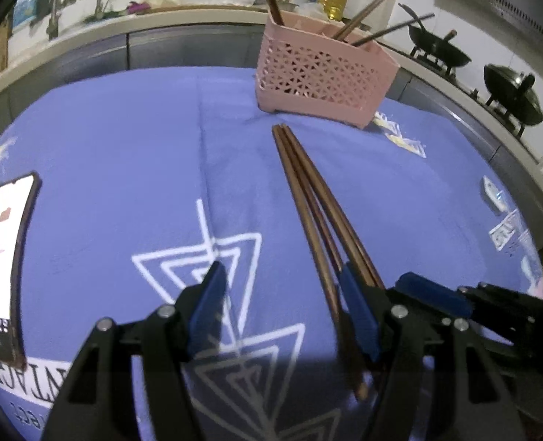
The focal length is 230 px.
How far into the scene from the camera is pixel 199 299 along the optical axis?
0.086m

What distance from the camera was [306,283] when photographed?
13.6 cm

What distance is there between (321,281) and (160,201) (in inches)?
4.71

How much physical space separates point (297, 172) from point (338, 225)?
0.058 m

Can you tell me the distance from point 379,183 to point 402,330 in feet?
0.569

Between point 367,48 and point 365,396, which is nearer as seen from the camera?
point 365,396

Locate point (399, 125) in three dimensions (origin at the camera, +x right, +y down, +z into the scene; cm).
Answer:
(22.8, -16.9, 33.2)

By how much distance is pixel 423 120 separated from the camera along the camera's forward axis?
0.408 meters

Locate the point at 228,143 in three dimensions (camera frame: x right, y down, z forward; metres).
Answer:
(-0.039, -0.069, 0.192)

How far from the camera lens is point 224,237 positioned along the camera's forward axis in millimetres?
140

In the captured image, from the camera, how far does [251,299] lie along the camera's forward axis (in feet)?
0.402

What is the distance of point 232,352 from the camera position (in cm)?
10.4

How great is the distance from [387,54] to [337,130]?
5.61 inches

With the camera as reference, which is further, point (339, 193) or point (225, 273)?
point (339, 193)

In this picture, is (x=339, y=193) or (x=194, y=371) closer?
(x=194, y=371)

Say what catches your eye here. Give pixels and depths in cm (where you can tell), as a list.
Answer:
- pink perforated plastic utensil basket (323,81): 21.4 cm
- dark case (7,253)
- dark brown wooden chopsticks (312,202): 16.9 cm

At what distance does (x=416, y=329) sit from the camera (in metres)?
0.062

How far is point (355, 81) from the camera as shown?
21.4cm
